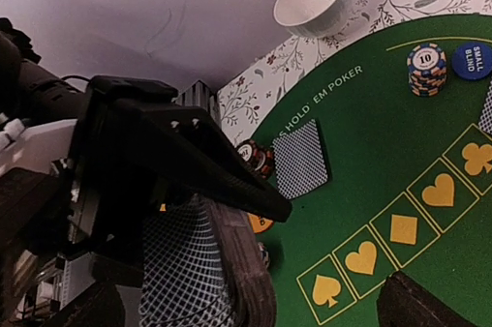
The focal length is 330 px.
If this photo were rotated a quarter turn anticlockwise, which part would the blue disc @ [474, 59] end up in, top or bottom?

top

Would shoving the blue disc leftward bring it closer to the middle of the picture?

yes

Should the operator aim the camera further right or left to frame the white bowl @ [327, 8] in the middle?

right

